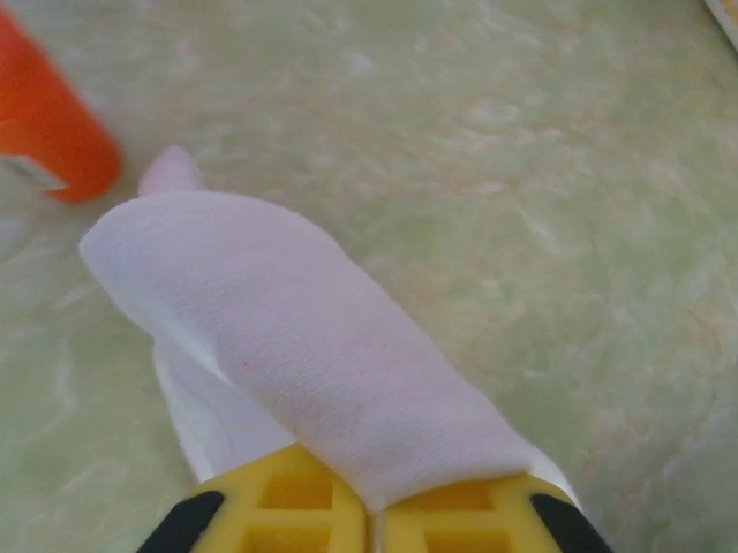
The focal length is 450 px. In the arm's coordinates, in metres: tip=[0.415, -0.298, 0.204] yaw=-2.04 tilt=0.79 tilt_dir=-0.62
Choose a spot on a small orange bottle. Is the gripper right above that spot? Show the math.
Small orange bottle: at (54, 143)
Spot straight below the gripper: (374, 417)
Error right in the picture ≈ -0.143 m
Error up in the picture ≈ 0.124 m
Picture right, in the arm's axes = (cos(yaw), sin(yaw)) = (cos(-2.04), sin(-2.04)) = (-0.452, -0.892)
Picture up, in the arm's axes = (-sin(yaw), cos(yaw)) = (0.892, -0.452)
Move = error right * picture right + error up * picture up = -0.143 * (-0.452, -0.892) + 0.124 * (0.892, -0.452) = (0.175, 0.072) m
Goal = tip + move = (0.415, -0.298) + (0.175, 0.072) = (0.590, -0.226) m
Length of the move = sqrt(0.175^2 + 0.072^2) = 0.189 m
Lined up (within 0.02 m)? 0.189 >= 0.02, so no
